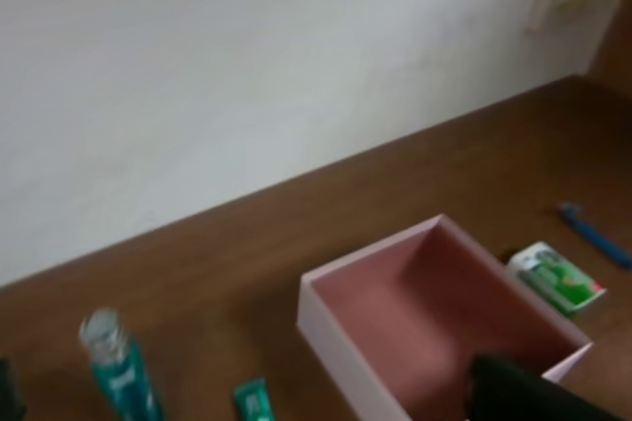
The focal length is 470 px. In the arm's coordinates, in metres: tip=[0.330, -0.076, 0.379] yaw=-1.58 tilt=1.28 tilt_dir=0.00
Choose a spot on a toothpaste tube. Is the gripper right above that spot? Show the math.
Toothpaste tube: at (251, 398)
Where the gripper would land: below the image
Error right in the image ≈ -0.013 m
Error up in the image ≈ 0.176 m
Image right, in the arm's axes = (cos(yaw), sin(yaw)) = (cos(-1.58), sin(-1.58)) = (-0.009, -1.000)
Image up, in the arm's axes = (-sin(yaw), cos(yaw)) = (1.000, -0.009)
Move = error right · image right + error up · image up = -0.013 · (-0.009, -1.000) + 0.176 · (1.000, -0.009) = (0.176, 0.011) m
Goal = tip + move = (0.330, -0.076) + (0.176, 0.011) = (0.506, -0.065) m
Length of the move = √(0.176² + 0.011²) = 0.176 m
Lined up (within 0.02 m)? 0.176 ≥ 0.02, so no
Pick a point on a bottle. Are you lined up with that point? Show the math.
Bottle: at (120, 372)
Where the gripper would land: below the image
Error right in the image ≈ -0.110 m
Error up in the image ≈ 0.136 m
Image right, in the arm's axes = (cos(yaw), sin(yaw)) = (cos(-1.58), sin(-1.58)) = (-0.009, -1.000)
Image up, in the arm's axes = (-sin(yaw), cos(yaw)) = (1.000, -0.009)
Move = error right · image right + error up · image up = -0.110 · (-0.009, -1.000) + 0.136 · (1.000, -0.009) = (0.137, 0.109) m
Goal = tip + move = (0.330, -0.076) + (0.137, 0.109) = (0.467, 0.033) m
Length of the move = √(0.137² + 0.109²) = 0.175 m
Lined up (within 0.02 m)? 0.175 ≥ 0.02, so no
